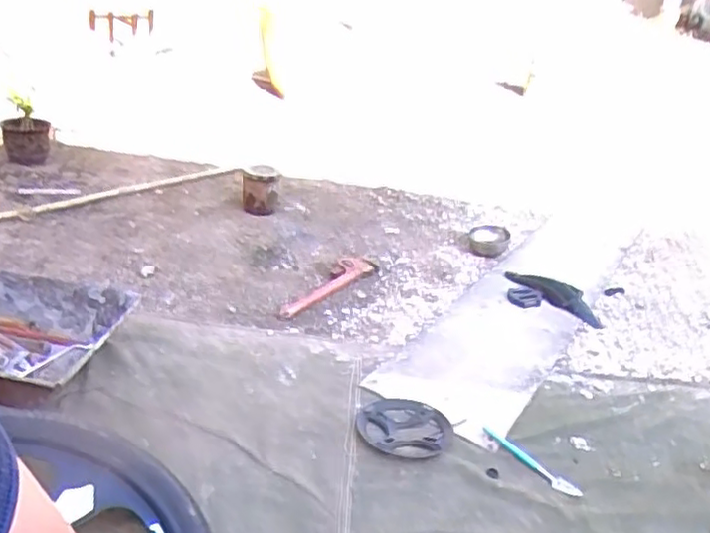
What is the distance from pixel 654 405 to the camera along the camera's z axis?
131.8cm

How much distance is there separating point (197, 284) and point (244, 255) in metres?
0.221

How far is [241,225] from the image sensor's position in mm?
2095

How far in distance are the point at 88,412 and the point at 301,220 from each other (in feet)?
3.454

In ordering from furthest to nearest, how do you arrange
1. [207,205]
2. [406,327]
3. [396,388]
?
[207,205]
[406,327]
[396,388]

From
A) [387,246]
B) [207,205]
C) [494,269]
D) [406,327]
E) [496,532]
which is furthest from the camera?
[207,205]

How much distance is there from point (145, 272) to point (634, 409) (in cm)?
120.6

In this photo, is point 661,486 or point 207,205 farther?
point 207,205

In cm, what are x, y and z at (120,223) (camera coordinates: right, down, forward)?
(-71.7, -13.2, 202.5)

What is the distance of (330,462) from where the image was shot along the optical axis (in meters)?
1.112

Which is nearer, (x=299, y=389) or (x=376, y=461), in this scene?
(x=376, y=461)

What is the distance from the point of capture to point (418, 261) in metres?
1.857

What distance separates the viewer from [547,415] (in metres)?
1.262

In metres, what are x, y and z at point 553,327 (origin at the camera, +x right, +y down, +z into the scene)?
(0.463, 0.143, 1.543)

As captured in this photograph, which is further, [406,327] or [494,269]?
[494,269]

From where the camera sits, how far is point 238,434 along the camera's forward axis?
1186mm

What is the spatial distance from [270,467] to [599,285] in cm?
101.2

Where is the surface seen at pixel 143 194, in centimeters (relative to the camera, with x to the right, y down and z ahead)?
(-71.8, -24.5, 224.9)

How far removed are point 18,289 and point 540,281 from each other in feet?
3.958

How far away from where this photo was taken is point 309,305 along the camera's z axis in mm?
1593

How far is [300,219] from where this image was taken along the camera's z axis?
213.9cm

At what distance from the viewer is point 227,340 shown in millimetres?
1456

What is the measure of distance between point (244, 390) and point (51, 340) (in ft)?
1.375
